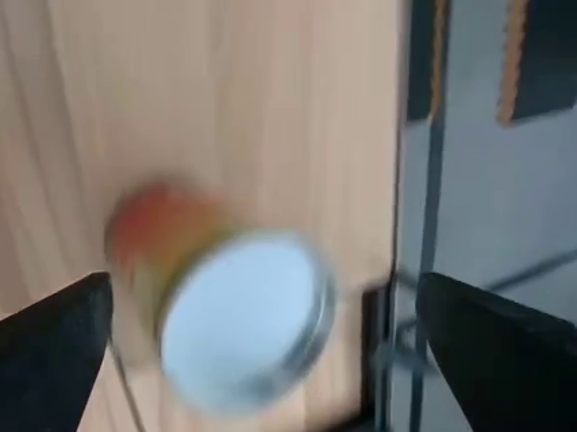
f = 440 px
Can you estimate how far pixel 361,286 is from pixel 238,266 in centimetres? Digits only.
20.2
What's the depth to pixel 93,431 in centimetres? Digits only.
29.1
Tell me how far into the scene pixel 138,19 sits, measured from the camera. (in centimetres) Digits only.
19.8
does the camera sit more than 15 cm from pixel 510,330
no
Determine whether pixel 238,266 is located at a distance greater than 28 cm from the camera.
no
What's the z-distance of pixel 574,207 from the camera in centimetres? Digits only.
184.5
